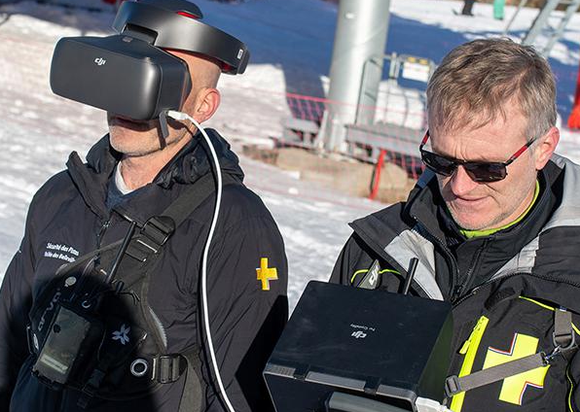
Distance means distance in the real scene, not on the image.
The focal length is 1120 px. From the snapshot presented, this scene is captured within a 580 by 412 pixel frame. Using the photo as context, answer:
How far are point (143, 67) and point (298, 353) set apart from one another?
0.81 m

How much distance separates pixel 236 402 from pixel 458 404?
1.91ft

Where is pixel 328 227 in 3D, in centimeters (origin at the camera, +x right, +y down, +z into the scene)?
(38, 22, 1114)

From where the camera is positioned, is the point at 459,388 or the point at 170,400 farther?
the point at 170,400

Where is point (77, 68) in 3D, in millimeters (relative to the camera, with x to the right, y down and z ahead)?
(-478, -310, 2506)

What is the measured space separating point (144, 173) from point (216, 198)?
24 cm

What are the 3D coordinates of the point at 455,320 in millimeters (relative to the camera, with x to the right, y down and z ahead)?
(335, 231, 2263)

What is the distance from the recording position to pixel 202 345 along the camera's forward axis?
8.58ft

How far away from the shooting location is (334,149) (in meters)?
14.8

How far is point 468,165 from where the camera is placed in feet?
7.46

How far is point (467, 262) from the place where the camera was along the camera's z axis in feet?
7.83

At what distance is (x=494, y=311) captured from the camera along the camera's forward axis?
2.24m

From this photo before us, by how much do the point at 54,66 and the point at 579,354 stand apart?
51.8 inches

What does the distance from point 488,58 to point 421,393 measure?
0.73m

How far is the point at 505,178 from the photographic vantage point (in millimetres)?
2275

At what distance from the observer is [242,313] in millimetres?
2600

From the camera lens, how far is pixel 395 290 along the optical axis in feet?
7.74

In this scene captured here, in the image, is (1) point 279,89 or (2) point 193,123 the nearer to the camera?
(2) point 193,123

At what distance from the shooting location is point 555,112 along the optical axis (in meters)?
2.37

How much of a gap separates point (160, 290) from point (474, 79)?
0.90 m

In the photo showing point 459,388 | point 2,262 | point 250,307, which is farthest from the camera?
point 2,262

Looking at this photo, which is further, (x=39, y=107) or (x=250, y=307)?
(x=39, y=107)

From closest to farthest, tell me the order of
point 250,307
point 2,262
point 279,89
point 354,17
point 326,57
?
point 250,307, point 2,262, point 354,17, point 279,89, point 326,57
